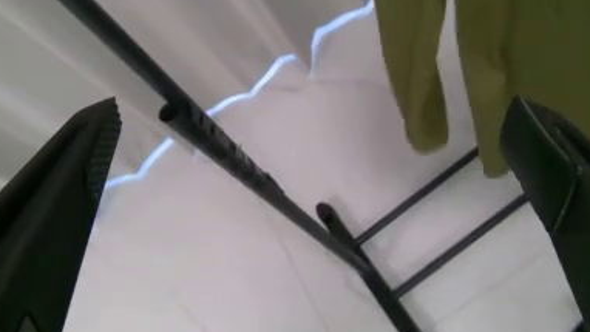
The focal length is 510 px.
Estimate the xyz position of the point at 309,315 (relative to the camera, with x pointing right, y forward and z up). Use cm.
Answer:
(3.1, 113.6, -32.8)

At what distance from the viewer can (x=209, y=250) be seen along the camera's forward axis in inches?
51.11

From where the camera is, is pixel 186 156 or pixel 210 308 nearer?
pixel 210 308

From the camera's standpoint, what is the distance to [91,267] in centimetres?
141.7

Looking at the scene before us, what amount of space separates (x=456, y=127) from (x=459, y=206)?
18.9 cm

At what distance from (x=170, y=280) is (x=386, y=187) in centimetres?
60.0

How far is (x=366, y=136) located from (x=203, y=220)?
1.589 feet

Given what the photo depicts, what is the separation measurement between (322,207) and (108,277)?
25.19 inches

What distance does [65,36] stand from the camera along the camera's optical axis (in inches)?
41.83

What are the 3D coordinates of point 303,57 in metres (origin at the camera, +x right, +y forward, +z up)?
(0.023, 1.405, 0.306)

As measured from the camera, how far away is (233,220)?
51.67 inches

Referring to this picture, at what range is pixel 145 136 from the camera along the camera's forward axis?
4.614ft

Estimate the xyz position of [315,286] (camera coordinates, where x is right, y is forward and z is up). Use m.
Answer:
(0.045, 1.156, -0.269)

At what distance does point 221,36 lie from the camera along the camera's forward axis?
1.29 metres

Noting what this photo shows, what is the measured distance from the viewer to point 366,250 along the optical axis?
45.03 inches

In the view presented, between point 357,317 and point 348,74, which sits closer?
point 357,317

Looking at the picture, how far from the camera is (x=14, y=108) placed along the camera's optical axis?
1162 millimetres

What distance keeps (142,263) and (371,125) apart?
27.96 inches

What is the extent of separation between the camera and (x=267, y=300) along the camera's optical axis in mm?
1188

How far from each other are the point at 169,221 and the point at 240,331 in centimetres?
37.7
